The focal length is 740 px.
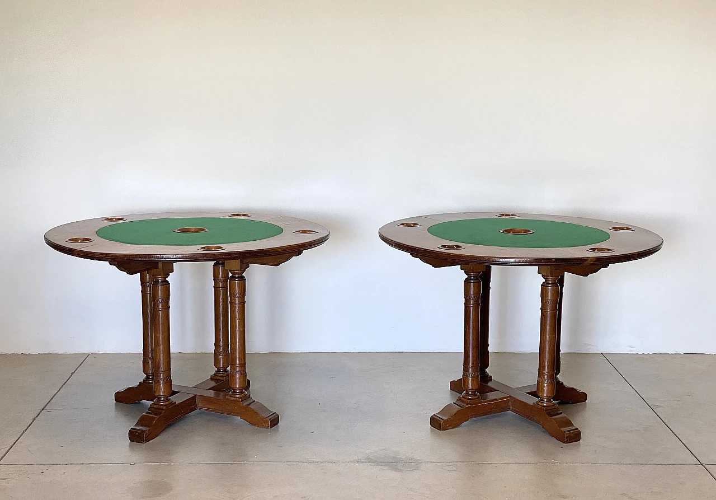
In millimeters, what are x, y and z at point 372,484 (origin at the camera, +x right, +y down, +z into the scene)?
(54, 886, 2791)

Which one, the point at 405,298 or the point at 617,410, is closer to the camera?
the point at 617,410

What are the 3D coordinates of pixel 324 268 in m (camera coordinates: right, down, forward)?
(-0.19, 0.11, 4.30)

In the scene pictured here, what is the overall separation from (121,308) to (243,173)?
3.53ft

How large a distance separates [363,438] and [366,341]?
47.2 inches

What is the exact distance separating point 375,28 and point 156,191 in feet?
4.98

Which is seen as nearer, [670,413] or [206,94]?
[670,413]

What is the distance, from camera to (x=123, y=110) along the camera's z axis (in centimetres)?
409

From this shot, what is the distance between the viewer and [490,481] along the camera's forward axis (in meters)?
2.82

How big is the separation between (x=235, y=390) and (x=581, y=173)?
2.28m

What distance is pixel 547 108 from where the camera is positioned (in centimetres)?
412

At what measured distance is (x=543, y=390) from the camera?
324 cm

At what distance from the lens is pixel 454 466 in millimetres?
2938

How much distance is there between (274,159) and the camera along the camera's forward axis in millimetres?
4152

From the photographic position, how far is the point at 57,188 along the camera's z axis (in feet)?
13.6

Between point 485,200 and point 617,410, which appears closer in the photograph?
point 617,410

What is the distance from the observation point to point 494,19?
4.03m

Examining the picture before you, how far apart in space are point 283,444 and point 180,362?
1.26 metres

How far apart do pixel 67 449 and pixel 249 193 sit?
1713 mm

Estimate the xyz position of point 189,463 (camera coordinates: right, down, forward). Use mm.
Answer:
(-672, 854, 2945)

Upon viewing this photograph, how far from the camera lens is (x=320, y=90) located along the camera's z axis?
13.4 ft
